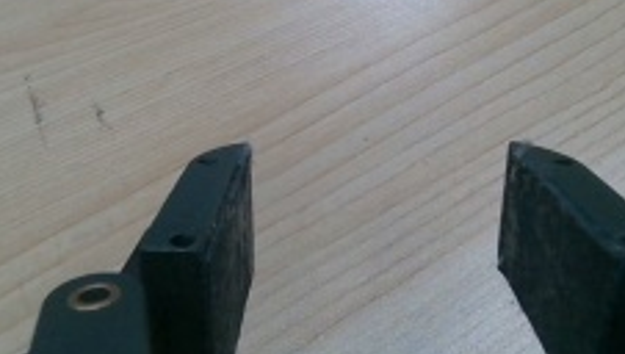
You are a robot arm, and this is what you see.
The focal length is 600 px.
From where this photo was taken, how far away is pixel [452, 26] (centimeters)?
22.3
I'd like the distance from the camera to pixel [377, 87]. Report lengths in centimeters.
20.9
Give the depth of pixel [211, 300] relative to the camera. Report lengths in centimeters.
7.7
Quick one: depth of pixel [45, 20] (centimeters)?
25.5
